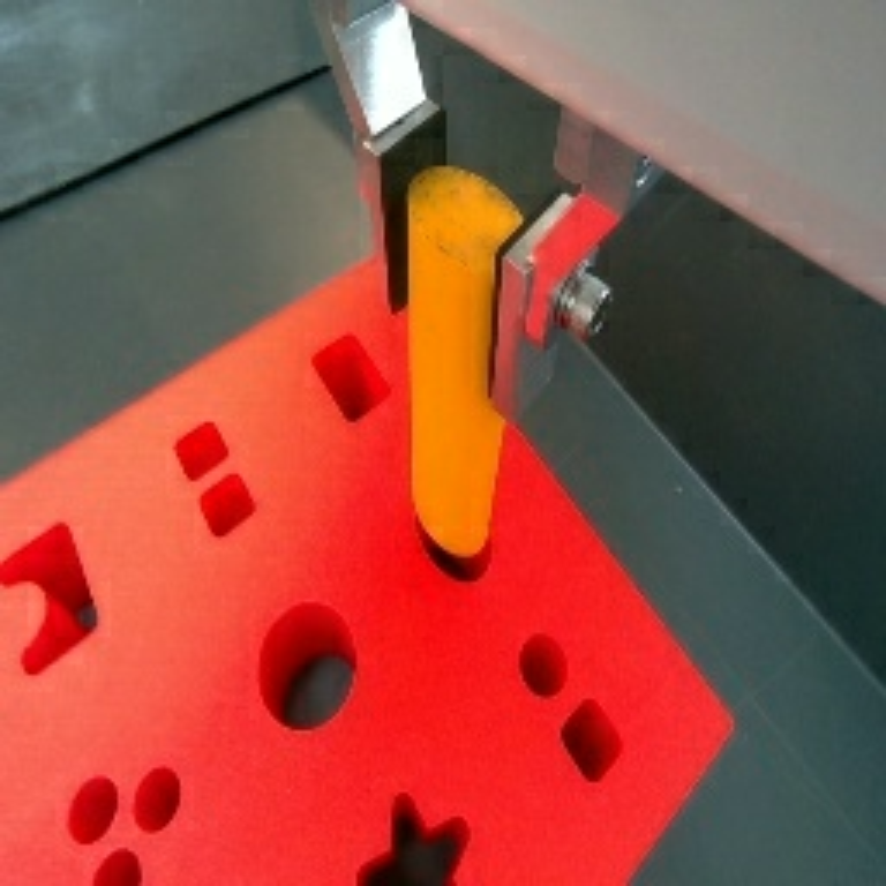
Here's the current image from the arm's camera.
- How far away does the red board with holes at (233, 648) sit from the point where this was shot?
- about 19.8 centimetres
